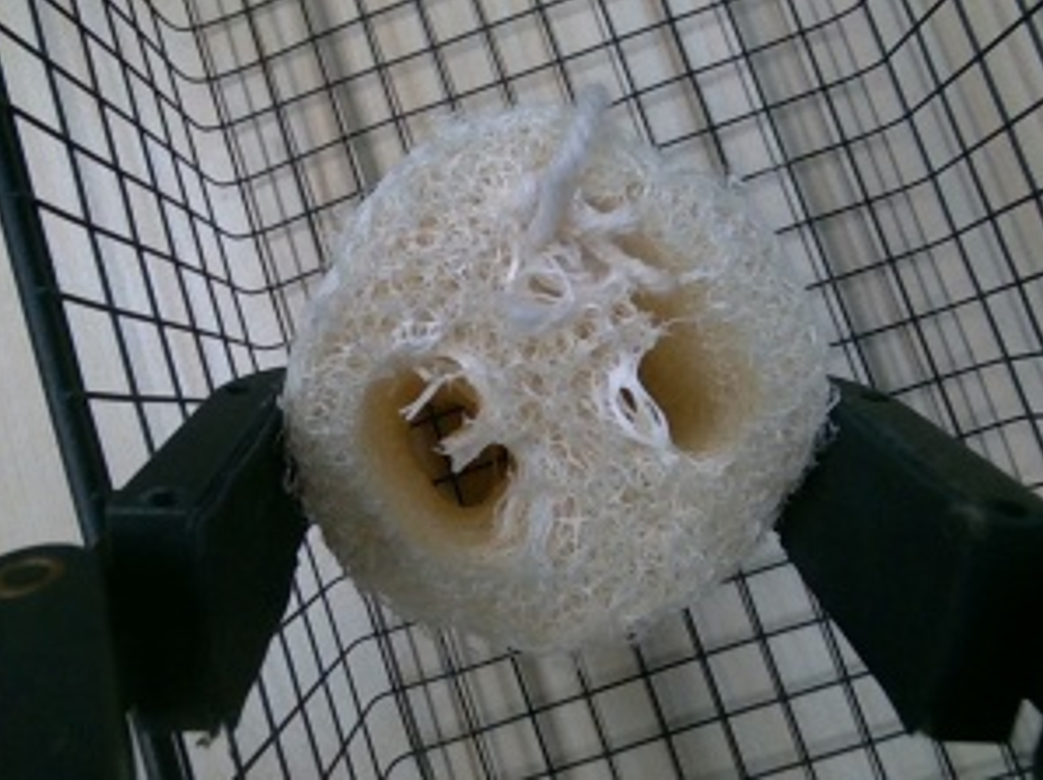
[request] What is the distance between the camera and the loofah at (558, 390)? Answer in a sentence.
[reply] Measured from the camera, the loofah at (558, 390) is 7.2 centimetres away.
[request] Edge to edge, how wide is the loofah at (558, 390)? Answer in a sentence.
[reply] The width across the loofah at (558, 390) works out to 5.1 centimetres.
